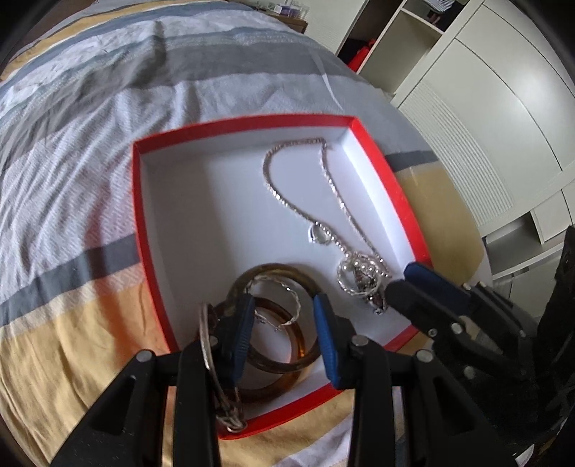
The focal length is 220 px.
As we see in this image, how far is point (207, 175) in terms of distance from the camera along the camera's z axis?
0.165 metres

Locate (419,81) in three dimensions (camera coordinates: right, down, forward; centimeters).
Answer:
(61.5, -73.5, 66.5)

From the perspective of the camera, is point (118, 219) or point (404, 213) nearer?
point (118, 219)

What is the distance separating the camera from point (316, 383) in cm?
13.2

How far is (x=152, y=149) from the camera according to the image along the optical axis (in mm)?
133

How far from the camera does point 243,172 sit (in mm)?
176

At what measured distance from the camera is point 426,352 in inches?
2.62

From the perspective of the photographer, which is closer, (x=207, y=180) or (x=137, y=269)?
(x=137, y=269)

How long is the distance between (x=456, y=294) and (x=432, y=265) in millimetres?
59

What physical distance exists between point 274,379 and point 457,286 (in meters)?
0.139

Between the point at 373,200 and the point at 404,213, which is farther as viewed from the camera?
the point at 373,200

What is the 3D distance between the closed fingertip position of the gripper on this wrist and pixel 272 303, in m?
0.019

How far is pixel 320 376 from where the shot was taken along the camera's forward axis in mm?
138

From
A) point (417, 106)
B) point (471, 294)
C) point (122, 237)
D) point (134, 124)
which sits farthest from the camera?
point (417, 106)

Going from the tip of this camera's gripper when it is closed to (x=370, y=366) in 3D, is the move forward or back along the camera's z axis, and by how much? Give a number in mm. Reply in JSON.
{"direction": "back", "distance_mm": 67}

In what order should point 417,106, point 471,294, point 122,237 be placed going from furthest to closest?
point 417,106, point 122,237, point 471,294

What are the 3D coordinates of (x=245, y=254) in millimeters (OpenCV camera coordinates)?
(-28, 9, 156)

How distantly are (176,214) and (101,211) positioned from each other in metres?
0.067

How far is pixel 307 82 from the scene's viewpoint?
10.22 inches

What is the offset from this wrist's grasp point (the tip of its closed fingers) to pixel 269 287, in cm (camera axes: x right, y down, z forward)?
(-1.0, -0.3, 2.2)

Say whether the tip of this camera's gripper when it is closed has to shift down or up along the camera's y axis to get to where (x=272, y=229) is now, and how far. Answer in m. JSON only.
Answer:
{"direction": "up", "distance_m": 0.044}

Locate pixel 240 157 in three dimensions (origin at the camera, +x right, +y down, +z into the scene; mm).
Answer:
(-38, -73, 179)

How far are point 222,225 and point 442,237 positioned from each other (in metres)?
0.252

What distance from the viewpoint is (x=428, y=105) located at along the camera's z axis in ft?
2.282

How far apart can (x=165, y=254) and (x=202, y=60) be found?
292mm

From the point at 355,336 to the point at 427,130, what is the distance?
107.7 centimetres

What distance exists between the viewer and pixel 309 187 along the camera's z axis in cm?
19.1
